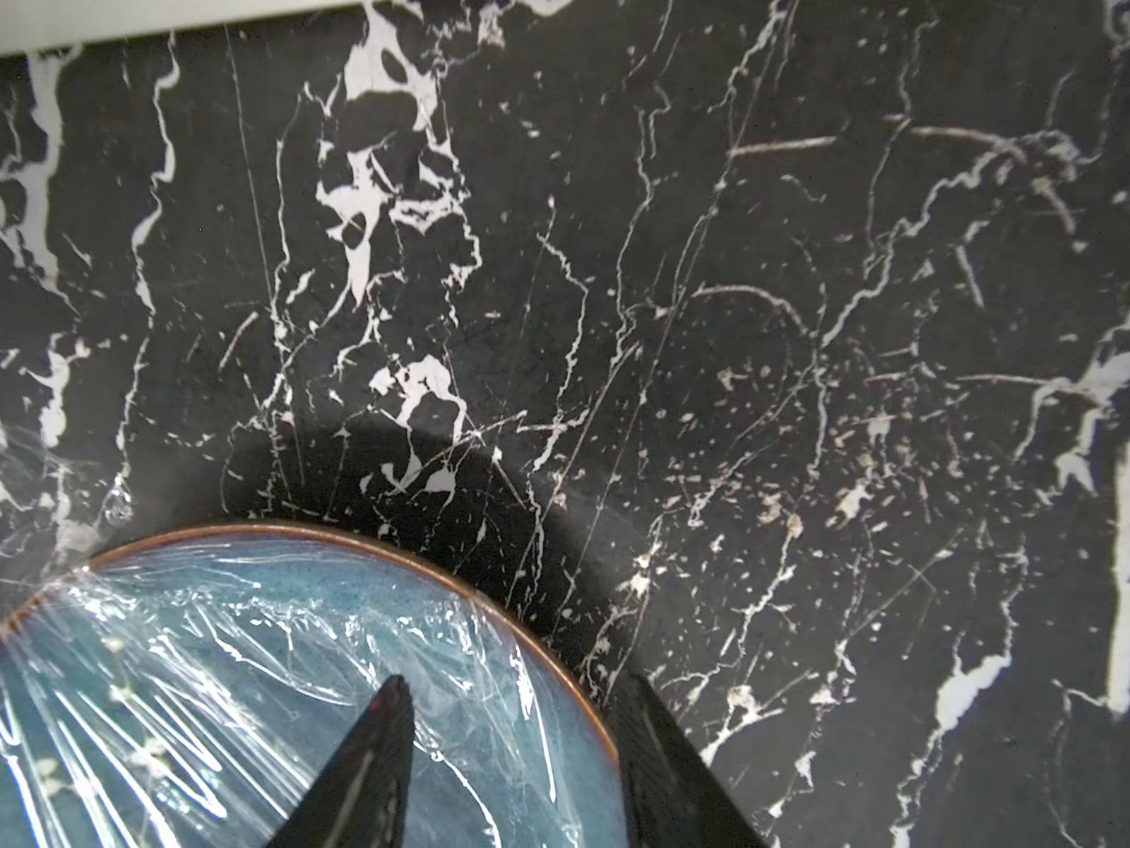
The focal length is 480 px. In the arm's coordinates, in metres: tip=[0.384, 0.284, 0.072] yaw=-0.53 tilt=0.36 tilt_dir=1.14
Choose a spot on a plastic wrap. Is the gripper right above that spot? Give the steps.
Plastic wrap: pixel (157, 696)
Spot straight below the gripper: (526, 578)
Gap right in the picture ≈ -0.114 m
Gap up in the picture ≈ -0.033 m
Picture right, in the arm's axes = (cos(yaw), sin(yaw)) = (cos(-0.53), sin(-0.53)) = (0.863, -0.506)
Picture up, in the arm's axes = (-sin(yaw), cos(yaw)) = (0.506, 0.863)
Move = gap right × picture right + gap up × picture up = -0.114 × (0.863, -0.506) + (-0.033) × (0.506, 0.863) = (-0.115, 0.029) m
Target = tip + move = (0.384, 0.284) + (-0.115, 0.029) = (0.269, 0.313) m
Distance to move = √((-0.115)² + 0.029²) = 0.119 m
Lined up (within 0.02 m)? 0.119 ≥ 0.02, so no
